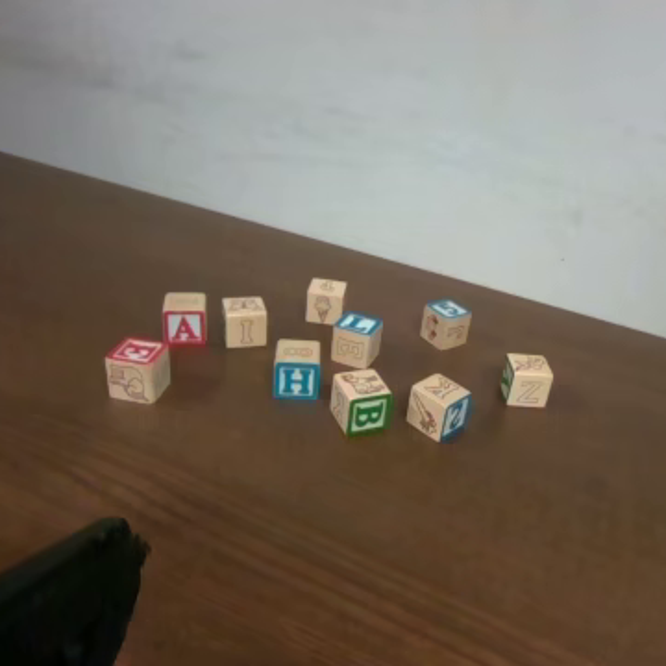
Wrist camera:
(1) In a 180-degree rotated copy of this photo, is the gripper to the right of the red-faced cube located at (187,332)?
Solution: No.
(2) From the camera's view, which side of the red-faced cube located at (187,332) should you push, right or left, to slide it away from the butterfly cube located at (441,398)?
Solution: Right.
